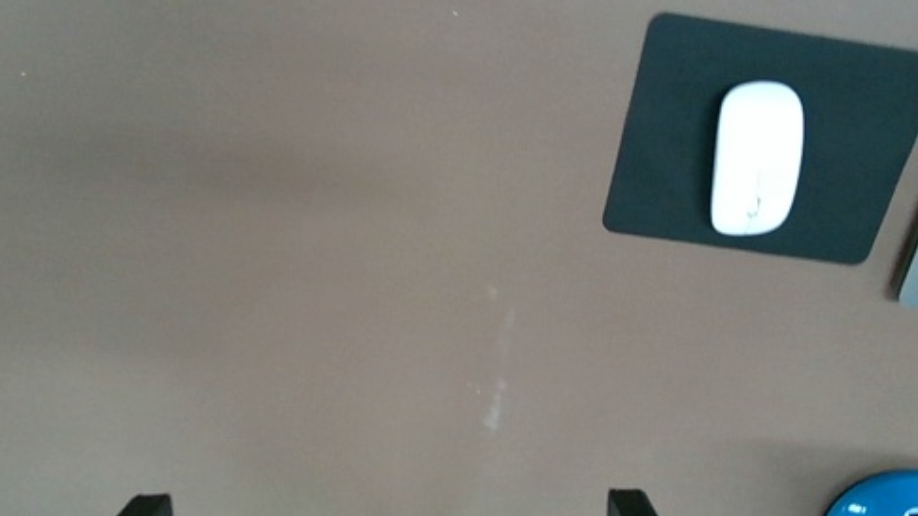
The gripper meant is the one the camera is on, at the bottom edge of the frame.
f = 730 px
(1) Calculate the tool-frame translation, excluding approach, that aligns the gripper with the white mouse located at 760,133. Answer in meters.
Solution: Right 0.227 meters, then up 0.097 meters.
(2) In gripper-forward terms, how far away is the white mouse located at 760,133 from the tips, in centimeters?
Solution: About 34.2 centimeters.
